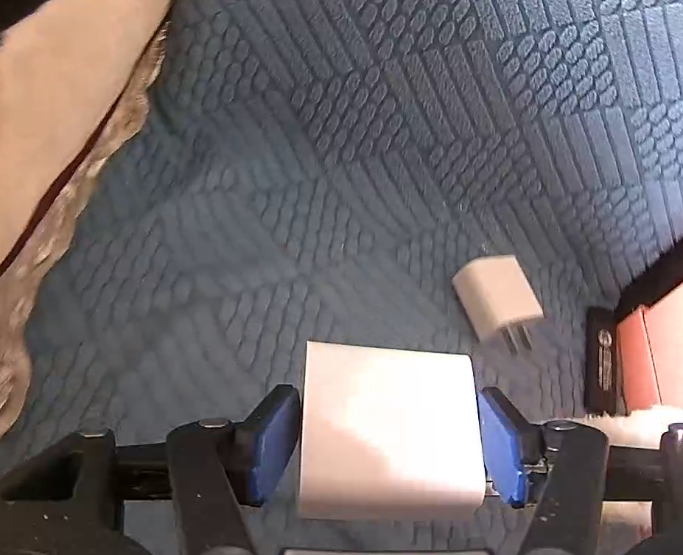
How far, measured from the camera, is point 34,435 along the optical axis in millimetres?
206

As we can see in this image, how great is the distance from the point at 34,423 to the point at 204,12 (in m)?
0.226

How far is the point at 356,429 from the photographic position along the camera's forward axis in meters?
0.126

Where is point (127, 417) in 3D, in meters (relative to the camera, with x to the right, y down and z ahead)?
(-0.097, 0.062, 0.230)

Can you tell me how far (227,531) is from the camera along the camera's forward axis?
6.8 cm

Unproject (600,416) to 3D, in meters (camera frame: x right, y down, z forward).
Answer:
(0.171, 0.094, 0.331)

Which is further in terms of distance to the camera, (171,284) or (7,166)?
(171,284)

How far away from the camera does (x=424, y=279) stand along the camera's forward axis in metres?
0.341

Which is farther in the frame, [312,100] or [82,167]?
[312,100]

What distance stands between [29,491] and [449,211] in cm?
32.7

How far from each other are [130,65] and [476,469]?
0.240 meters

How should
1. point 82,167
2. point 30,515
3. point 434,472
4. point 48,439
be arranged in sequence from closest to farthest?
1. point 30,515
2. point 434,472
3. point 48,439
4. point 82,167

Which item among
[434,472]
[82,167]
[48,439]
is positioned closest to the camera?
[434,472]

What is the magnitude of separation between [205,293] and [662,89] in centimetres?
28.5

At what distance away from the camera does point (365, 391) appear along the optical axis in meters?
0.133

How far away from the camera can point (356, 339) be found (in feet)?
0.984

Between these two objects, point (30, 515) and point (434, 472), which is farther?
point (434, 472)

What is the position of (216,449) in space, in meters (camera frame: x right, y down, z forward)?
(-0.023, 0.031, 0.097)

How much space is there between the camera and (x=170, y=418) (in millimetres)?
238

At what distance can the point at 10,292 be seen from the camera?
0.200 metres

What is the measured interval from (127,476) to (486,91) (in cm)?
28.4

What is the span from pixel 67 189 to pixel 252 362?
0.125m

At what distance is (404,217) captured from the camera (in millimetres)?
359
